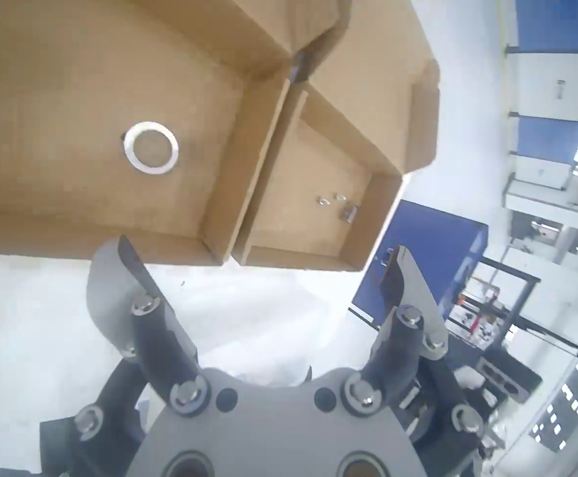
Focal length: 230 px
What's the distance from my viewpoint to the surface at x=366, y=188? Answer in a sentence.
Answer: The z-distance from the camera to the surface at x=366, y=188 is 51.2 centimeters.
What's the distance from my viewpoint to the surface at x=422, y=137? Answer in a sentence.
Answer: The z-distance from the camera to the surface at x=422, y=137 is 45.0 centimeters.
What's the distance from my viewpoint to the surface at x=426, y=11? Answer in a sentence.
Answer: The z-distance from the camera to the surface at x=426, y=11 is 146.1 centimeters.
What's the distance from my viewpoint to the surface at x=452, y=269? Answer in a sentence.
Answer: The z-distance from the camera to the surface at x=452, y=269 is 103.8 centimeters.
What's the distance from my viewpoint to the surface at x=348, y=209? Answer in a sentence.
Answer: The z-distance from the camera to the surface at x=348, y=209 is 49.5 centimeters.
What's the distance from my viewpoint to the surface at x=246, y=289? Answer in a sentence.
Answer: The z-distance from the camera to the surface at x=246, y=289 is 39.2 centimeters.
